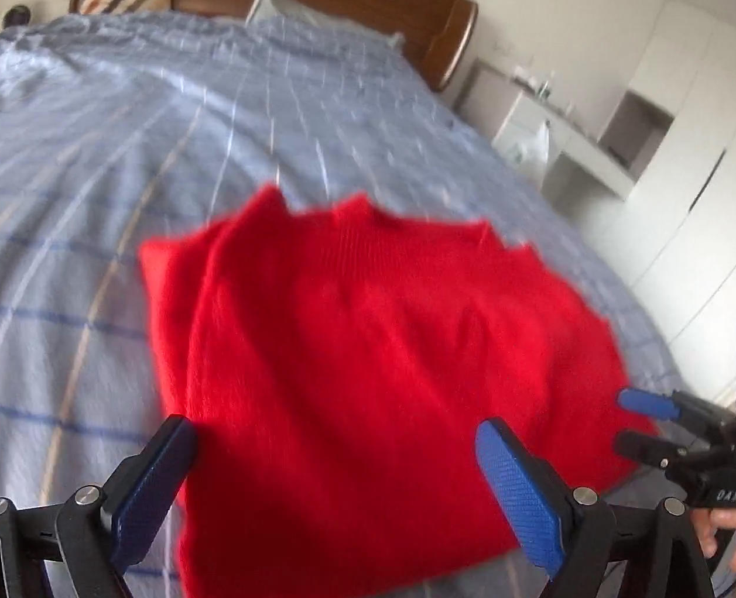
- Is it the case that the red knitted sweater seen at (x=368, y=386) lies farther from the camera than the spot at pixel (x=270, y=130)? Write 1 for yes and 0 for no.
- 0
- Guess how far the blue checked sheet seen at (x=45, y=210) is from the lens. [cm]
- 15.7 cm.
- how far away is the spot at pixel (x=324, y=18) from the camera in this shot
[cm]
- 108.0 cm.
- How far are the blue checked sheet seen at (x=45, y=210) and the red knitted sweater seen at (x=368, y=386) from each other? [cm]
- 22.6 cm.
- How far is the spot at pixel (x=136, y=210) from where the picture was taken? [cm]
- 19.5 cm.
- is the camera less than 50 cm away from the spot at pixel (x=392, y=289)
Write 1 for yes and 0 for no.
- 1
